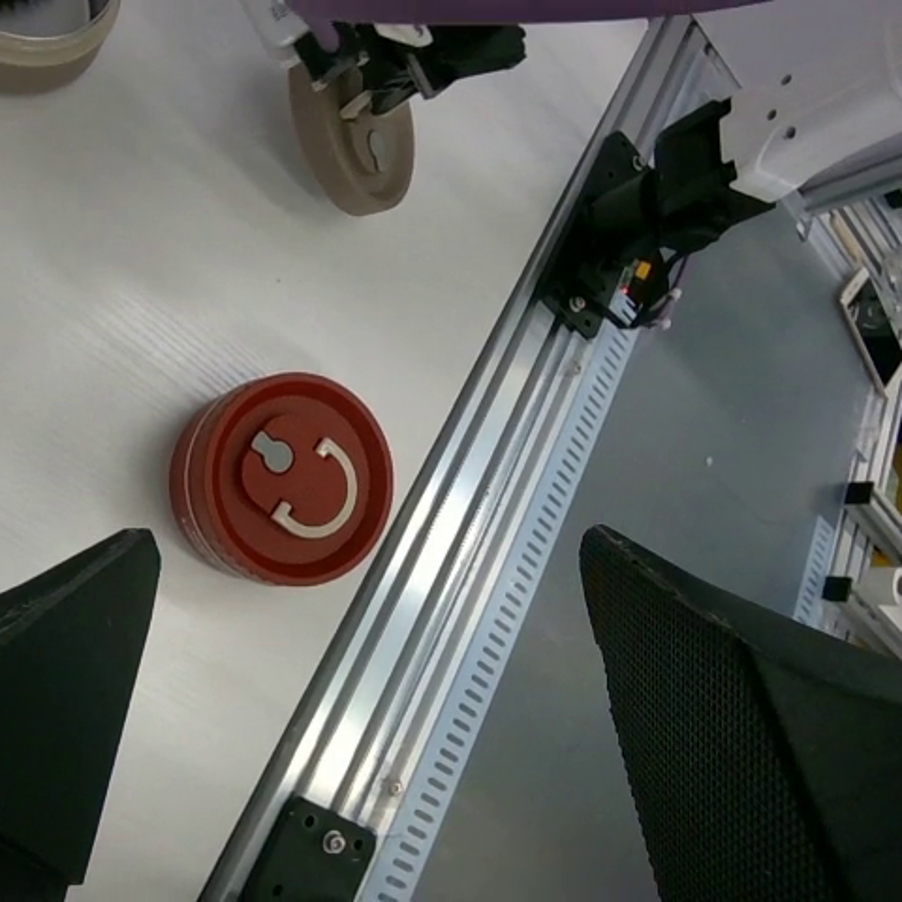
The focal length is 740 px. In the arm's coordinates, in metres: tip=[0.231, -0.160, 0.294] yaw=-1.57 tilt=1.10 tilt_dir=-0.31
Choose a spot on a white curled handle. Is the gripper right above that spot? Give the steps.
White curled handle: pixel (329, 450)
Spot straight below the gripper: (92, 553)
Error right in the image ≈ 0.112 m
Error up in the image ≈ 0.057 m
Image right, in the arm's axes = (cos(yaw), sin(yaw)) = (cos(-1.57), sin(-1.57)) = (0.001, -1.000)
Image up, in the arm's axes = (-sin(yaw), cos(yaw)) = (1.000, 0.001)
Move = error right × image right + error up × image up = 0.112 × (0.001, -1.000) + 0.057 × (1.000, 0.001) = (0.057, -0.112) m
Goal = tip + move = (0.231, -0.160) + (0.057, -0.112) = (0.288, -0.272) m
Distance to move = √(0.057² + (-0.112)²) = 0.126 m
Lined up (within 0.02 m)? 0.126 ≥ 0.02, so no
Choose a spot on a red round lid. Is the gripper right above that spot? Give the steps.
Red round lid: pixel (295, 480)
Spot straight below the gripper: (92, 553)
Error right in the image ≈ 0.092 m
Error up in the image ≈ 0.039 m
Image right, in the arm's axes = (cos(yaw), sin(yaw)) = (cos(-1.57), sin(-1.57)) = (0.001, -1.000)
Image up, in the arm's axes = (-sin(yaw), cos(yaw)) = (1.000, 0.001)
Move = error right × image right + error up × image up = 0.092 × (0.001, -1.000) + 0.039 × (1.000, 0.001) = (0.039, -0.092) m
Goal = tip + move = (0.231, -0.160) + (0.039, -0.092) = (0.270, -0.252) m
Distance to move = √(0.039² + (-0.092)²) = 0.100 m
Lined up (within 0.02 m)? 0.100 ≥ 0.02, so no
